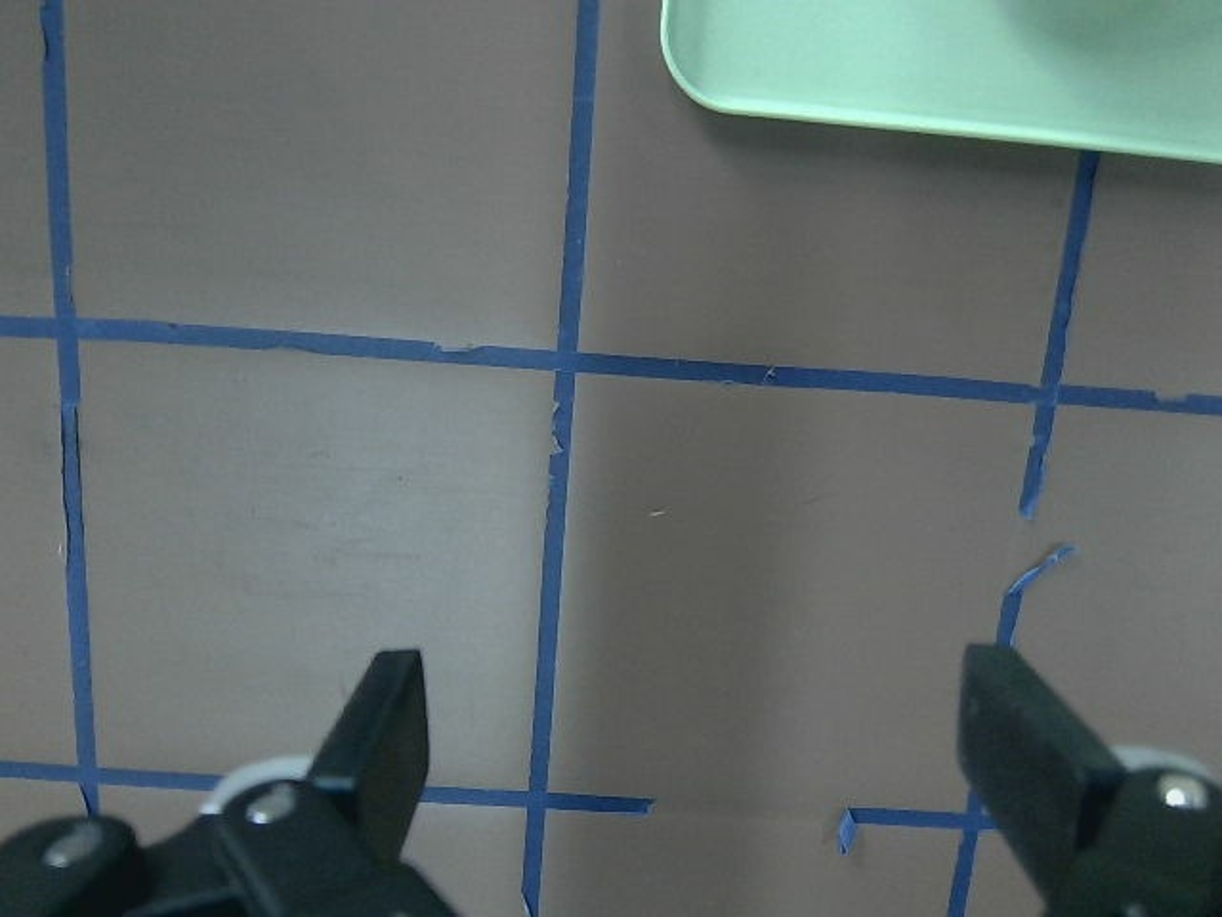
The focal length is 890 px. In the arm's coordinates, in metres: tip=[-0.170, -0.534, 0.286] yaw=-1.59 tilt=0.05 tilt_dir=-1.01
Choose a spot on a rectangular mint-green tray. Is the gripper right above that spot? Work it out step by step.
Rectangular mint-green tray: pixel (1089, 75)
Going straight down, the gripper lands at: (637, 433)
Error right in the image ≈ 0.209 m
Error up in the image ≈ 0.163 m
Image right, in the arm's axes = (cos(yaw), sin(yaw)) = (cos(-1.59), sin(-1.59)) = (-0.019, -1.000)
Image up, in the arm's axes = (-sin(yaw), cos(yaw)) = (1.000, -0.019)
Move = error right * image right + error up * image up = 0.209 * (-0.019, -1.000) + 0.163 * (1.000, -0.019) = (0.159, -0.212) m
Target = tip + move = (-0.170, -0.534) + (0.159, -0.212) = (-0.011, -0.746) m
Length of the move = sqrt(0.159^2 + (-0.212)^2) = 0.265 m
Lined up (within 0.02 m)? 0.265 >= 0.02, so no
